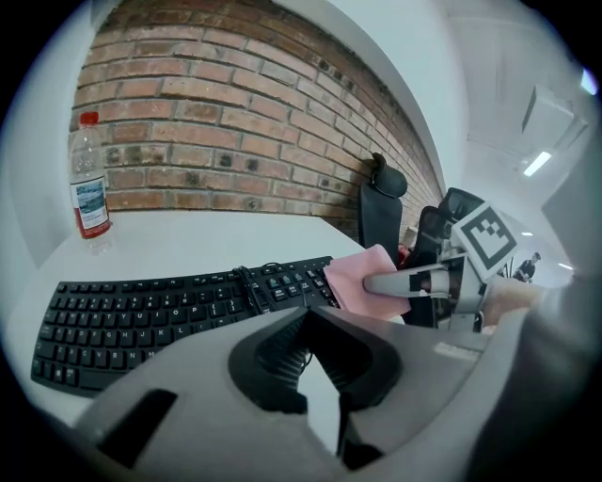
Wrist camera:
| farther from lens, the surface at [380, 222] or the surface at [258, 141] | surface at [380, 222] |
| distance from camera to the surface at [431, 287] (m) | 0.118 |
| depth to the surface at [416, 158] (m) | 0.844 |
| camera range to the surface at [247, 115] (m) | 0.297 |
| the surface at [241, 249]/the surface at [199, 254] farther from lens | surface at [241, 249] |
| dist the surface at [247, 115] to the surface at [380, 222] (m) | 0.618 |
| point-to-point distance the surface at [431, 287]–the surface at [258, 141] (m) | 0.487 |
